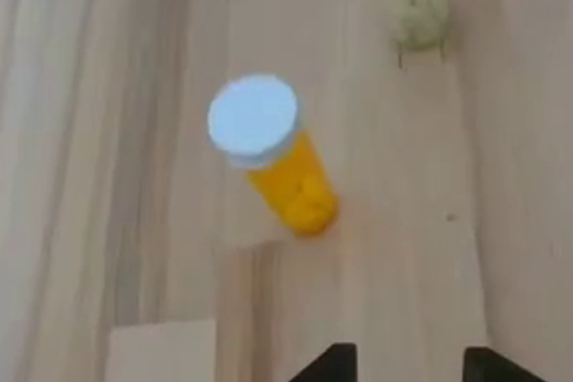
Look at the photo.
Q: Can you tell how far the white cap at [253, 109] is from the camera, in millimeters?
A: 183 mm.
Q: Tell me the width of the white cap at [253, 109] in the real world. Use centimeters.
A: Around 2.6 cm, I'd say.
